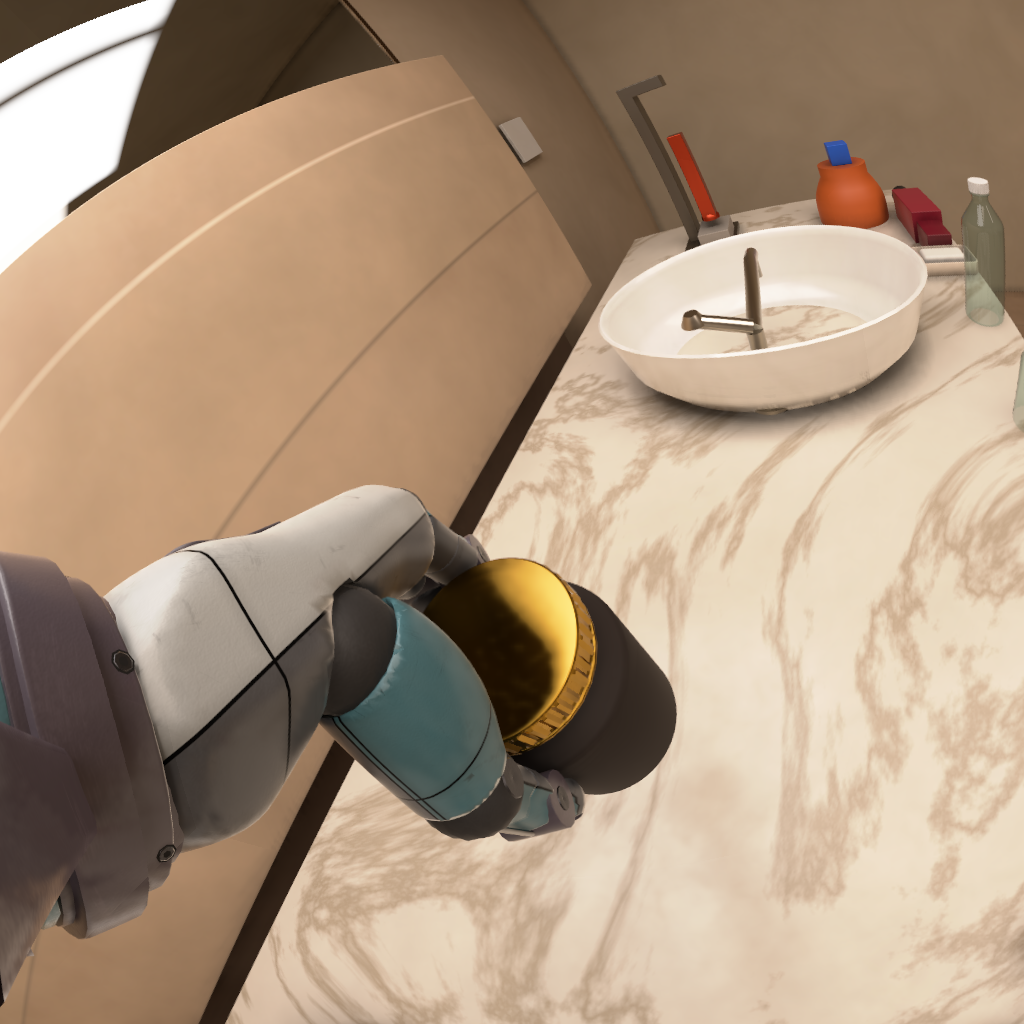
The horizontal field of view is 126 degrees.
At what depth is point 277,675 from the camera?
0.224 feet

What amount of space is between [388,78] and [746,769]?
1196mm

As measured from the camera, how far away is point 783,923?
0.215 meters

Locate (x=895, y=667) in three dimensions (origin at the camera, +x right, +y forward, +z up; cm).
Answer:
(33.2, 29.3, -13.5)

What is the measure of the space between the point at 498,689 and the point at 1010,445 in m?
0.607

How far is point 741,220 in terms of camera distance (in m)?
0.988

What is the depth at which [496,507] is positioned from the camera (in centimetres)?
74.3

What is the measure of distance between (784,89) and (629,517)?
213.6 centimetres

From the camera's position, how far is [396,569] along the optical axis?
0.399 ft

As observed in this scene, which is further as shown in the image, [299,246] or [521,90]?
[521,90]

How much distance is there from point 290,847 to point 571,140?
229.9 centimetres

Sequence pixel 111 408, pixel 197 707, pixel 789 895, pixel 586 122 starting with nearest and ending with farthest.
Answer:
pixel 197 707 < pixel 789 895 < pixel 111 408 < pixel 586 122

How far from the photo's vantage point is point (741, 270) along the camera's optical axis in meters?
0.699

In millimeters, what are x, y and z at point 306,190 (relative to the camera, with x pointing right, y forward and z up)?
(-308, 538, 482)

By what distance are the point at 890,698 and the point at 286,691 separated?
0.435 meters

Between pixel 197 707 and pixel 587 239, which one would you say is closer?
pixel 197 707

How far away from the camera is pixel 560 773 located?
0.516 feet

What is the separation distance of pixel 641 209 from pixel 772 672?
224.7 cm

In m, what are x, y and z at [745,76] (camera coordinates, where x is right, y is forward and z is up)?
(0.992, 1.185, 1.851)

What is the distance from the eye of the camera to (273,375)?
53.6 cm

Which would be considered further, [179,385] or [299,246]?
[299,246]

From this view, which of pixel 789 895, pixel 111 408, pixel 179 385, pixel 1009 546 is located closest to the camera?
pixel 789 895

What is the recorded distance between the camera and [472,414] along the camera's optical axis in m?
0.817
